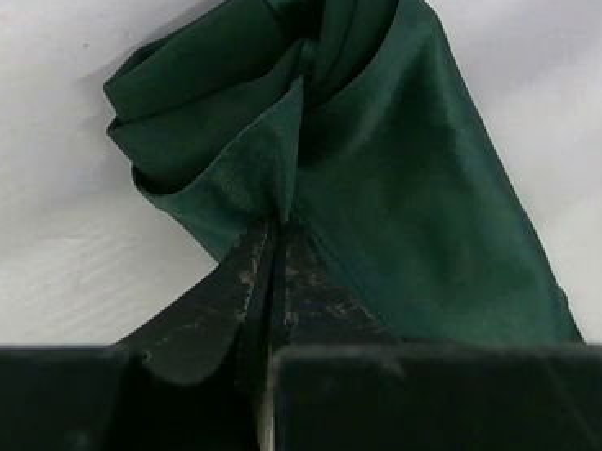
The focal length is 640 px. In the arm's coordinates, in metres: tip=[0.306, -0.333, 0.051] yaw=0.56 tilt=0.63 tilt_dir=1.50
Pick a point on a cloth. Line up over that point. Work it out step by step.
Cloth: at (311, 105)
Spot straight below the gripper: (227, 171)
Gap right in the image ≈ 0.016 m
Gap up in the image ≈ 0.024 m
Image right, in the arm's axes = (cos(yaw), sin(yaw)) = (cos(0.56), sin(0.56)) = (0.847, 0.531)
Image up, in the arm's axes = (-sin(yaw), cos(yaw)) = (-0.531, 0.847)
Move = gap right * image right + gap up * image up = 0.016 * (0.847, 0.531) + 0.024 * (-0.531, 0.847) = (0.001, 0.029) m
Goal = tip + move = (0.306, -0.333) + (0.001, 0.029) = (0.307, -0.304) m
Length of the move = sqrt(0.001^2 + 0.029^2) = 0.029 m
Lined up before the move (within 0.02 m)? 0.029 >= 0.02, so no
